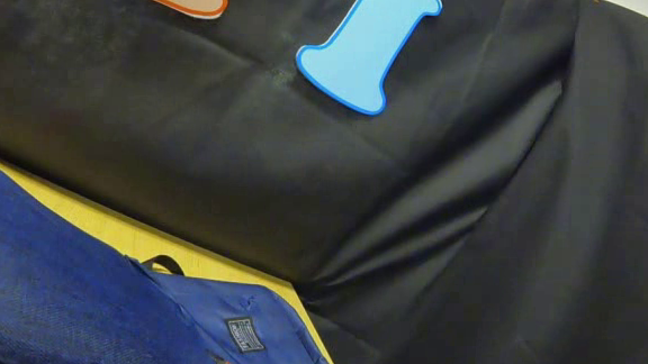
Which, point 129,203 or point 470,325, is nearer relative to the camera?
point 129,203

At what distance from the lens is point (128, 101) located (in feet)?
1.31

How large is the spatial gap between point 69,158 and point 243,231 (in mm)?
289

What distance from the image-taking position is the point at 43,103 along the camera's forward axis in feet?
1.15

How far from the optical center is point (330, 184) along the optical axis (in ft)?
1.86

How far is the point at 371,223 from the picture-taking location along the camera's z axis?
636 mm

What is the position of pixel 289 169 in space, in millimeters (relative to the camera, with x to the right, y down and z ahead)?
(-49, -21, 526)

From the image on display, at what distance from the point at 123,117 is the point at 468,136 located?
595 mm

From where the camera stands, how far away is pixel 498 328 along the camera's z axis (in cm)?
64.1

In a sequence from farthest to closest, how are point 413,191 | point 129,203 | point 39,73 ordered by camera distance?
1. point 413,191
2. point 129,203
3. point 39,73

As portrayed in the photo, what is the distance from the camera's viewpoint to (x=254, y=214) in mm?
534

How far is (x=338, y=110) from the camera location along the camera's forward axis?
0.52 metres

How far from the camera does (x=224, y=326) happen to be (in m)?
0.28

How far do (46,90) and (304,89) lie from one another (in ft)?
1.14

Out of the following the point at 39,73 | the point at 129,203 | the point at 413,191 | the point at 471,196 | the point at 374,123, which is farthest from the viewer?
the point at 471,196

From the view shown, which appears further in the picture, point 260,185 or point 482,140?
point 482,140

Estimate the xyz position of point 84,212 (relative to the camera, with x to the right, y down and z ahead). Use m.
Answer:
(-0.311, 0.042, 0.397)

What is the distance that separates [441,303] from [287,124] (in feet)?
1.86

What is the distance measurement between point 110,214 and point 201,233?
0.14 m

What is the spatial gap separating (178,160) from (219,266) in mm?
196

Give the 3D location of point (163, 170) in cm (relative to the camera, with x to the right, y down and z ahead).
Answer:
(-21.5, -2.1, 45.4)

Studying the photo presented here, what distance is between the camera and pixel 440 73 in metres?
0.58

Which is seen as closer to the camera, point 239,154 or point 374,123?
point 239,154
